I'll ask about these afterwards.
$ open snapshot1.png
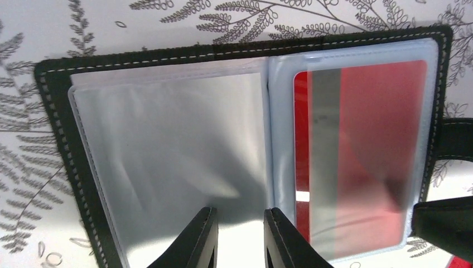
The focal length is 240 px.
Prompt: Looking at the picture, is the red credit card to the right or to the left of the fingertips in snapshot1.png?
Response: right

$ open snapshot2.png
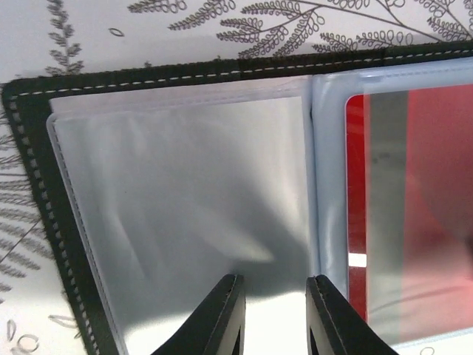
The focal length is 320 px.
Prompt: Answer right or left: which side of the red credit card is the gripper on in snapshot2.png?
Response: left

